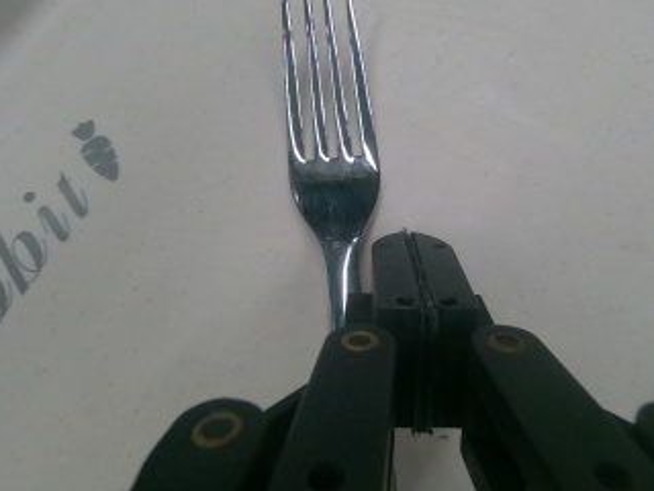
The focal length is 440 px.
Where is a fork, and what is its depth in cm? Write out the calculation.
Position in the image: (334, 176)
Endpoints: (288, 165), (376, 161)
Apparent span = sqrt((376 - 288)^2 + (165 - 161)^2) = 88 px
True span: about 2.4 cm
Depth = focal length * true span / apparent span = 440 * 2.4 / 88 = 12.0 cm
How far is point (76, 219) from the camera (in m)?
0.12
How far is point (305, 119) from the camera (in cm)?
12.5
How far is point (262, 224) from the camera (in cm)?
11.8
